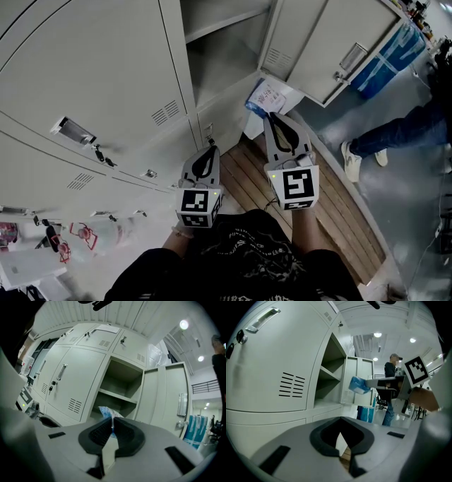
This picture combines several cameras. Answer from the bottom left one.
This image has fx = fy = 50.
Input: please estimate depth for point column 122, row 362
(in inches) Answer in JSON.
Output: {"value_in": 12.8}
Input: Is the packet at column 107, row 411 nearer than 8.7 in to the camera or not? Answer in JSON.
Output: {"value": true}
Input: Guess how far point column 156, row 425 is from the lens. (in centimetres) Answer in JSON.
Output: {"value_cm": 16.8}
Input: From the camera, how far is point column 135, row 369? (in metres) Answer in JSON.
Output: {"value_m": 0.349}
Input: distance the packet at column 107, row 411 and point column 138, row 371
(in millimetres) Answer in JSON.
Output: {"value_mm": 373}
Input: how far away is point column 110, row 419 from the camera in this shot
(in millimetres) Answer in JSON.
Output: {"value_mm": 100}
